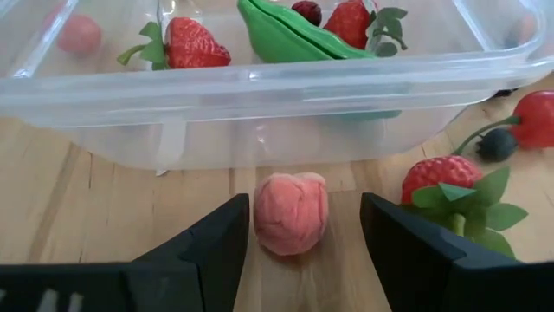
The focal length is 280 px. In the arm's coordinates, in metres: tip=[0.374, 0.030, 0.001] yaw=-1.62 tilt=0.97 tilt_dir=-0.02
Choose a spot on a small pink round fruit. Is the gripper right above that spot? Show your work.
Small pink round fruit: at (290, 213)
Going straight down, the gripper lands at: (308, 204)
Gap right in the image ≈ -0.007 m
Gap up in the image ≈ -0.009 m
Image right, in the arm's axes = (cos(yaw), sin(yaw)) = (cos(-1.62), sin(-1.62)) = (-0.049, -0.999)
Image up, in the arm's axes = (-sin(yaw), cos(yaw)) = (0.999, -0.049)
Move = gap right × image right + gap up × image up = -0.007 × (-0.049, -0.999) + (-0.009) × (0.999, -0.049) = (-0.009, 0.007) m
Target = tip + move = (0.374, 0.030) + (-0.009, 0.007) = (0.365, 0.037) m
Distance to move = √((-0.009)² + 0.007²) = 0.011 m
Lined up (within 0.02 m)? 0.011 < 0.02, so yes
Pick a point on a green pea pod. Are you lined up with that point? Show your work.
Green pea pod: at (299, 37)
Going straight down, the gripper lands at: (308, 204)
Gap right in the image ≈ 0.000 m
Gap up in the image ≈ 0.071 m
Image right, in the arm's axes = (cos(yaw), sin(yaw)) = (cos(-1.62), sin(-1.62)) = (-0.049, -0.999)
Image up, in the arm's axes = (-sin(yaw), cos(yaw)) = (0.999, -0.049)
Move = gap right × image right + gap up × image up = 0.000 × (-0.049, -0.999) + 0.071 × (0.999, -0.049) = (0.071, -0.003) m
Target = tip + move = (0.374, 0.030) + (0.071, -0.003) = (0.445, 0.027) m
Distance to move = √(0.071² + (-0.003)²) = 0.071 m
Lined up (within 0.02 m)? 0.071 ≥ 0.02, so no
